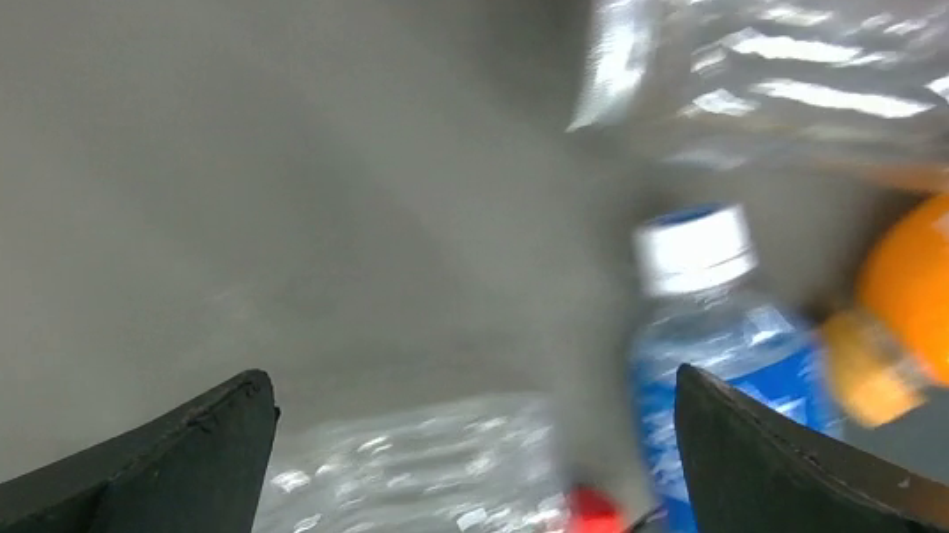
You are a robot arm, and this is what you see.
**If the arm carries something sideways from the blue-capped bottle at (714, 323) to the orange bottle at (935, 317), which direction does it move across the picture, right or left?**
right

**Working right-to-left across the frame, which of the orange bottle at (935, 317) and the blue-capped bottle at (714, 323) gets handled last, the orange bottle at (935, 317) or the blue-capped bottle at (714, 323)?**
the blue-capped bottle

